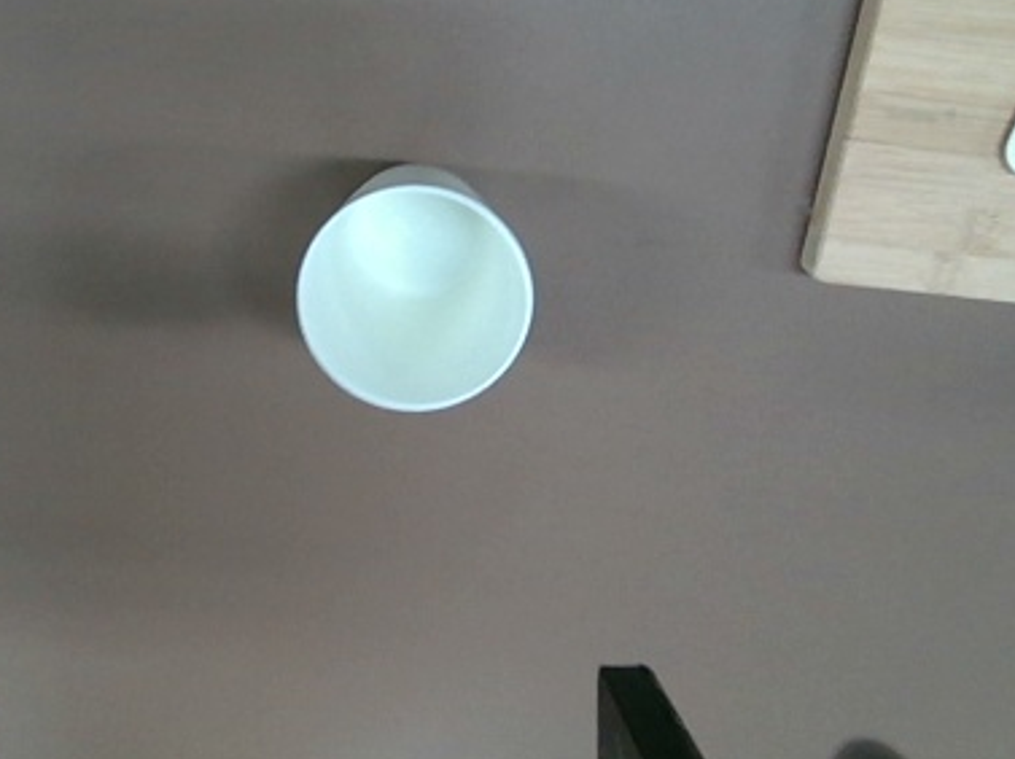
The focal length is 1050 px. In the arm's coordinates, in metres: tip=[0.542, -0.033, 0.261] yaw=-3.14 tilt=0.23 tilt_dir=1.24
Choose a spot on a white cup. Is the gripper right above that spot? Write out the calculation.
White cup: at (415, 275)
Spot straight below the gripper: (372, 246)
Offset right in the picture: about 0.017 m
Offset up in the picture: about -0.012 m
Picture right, in the arm's axes = (cos(yaw), sin(yaw)) = (cos(-3.14), sin(-3.14)) = (-1.000, -0.002)
Picture up, in the arm's axes = (-sin(yaw), cos(yaw)) = (0.002, -1.000)
Move = offset right * picture right + offset up * picture up = 0.017 * (-1.000, -0.002) + (-0.012) * (0.002, -1.000) = (-0.017, 0.012) m
Goal = tip + move = (0.542, -0.033) + (-0.017, 0.012) = (0.525, -0.021) m
Distance to move = sqrt((-0.017)^2 + 0.012^2) = 0.021 m
Lined up (within 0.02 m)? 0.021 >= 0.02, so no
